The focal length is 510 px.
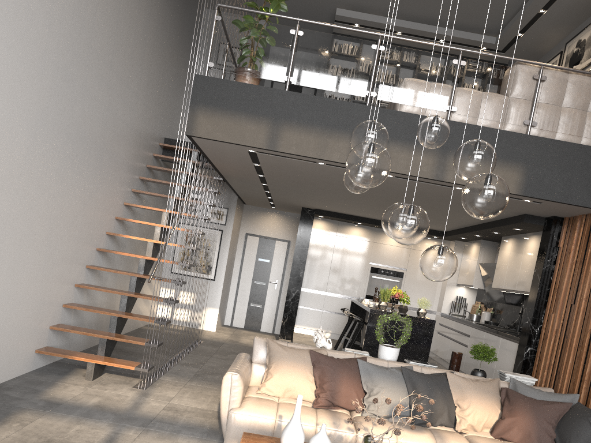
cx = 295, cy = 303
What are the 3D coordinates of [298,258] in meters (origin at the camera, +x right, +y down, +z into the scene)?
(0.05, -0.86, 9.55)

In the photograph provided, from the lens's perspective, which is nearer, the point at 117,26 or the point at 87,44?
the point at 87,44

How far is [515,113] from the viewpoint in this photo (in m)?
5.12

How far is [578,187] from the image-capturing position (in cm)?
510

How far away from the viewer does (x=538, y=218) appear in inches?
240

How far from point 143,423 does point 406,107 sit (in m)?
3.96

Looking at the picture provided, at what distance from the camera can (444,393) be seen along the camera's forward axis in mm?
4484

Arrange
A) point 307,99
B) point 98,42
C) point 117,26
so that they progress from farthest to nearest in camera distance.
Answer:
point 117,26 > point 98,42 > point 307,99

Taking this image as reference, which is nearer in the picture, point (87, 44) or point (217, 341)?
point (87, 44)

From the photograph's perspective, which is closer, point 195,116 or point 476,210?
point 476,210

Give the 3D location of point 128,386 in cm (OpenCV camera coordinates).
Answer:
(-174, 87, 528)

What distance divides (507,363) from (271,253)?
5779 mm

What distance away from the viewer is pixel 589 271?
17.1ft

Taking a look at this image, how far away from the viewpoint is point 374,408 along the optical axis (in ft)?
14.3

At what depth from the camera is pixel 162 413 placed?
4.63 metres

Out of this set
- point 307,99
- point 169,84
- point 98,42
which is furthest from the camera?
point 169,84

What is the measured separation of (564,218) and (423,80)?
2.35 m

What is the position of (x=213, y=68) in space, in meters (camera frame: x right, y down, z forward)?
(-0.82, -2.37, 5.09)

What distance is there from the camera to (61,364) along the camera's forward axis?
565 centimetres

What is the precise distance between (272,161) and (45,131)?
2269 mm

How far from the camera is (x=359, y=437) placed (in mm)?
3980

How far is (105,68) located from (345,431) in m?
4.77

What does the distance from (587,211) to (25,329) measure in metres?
5.86
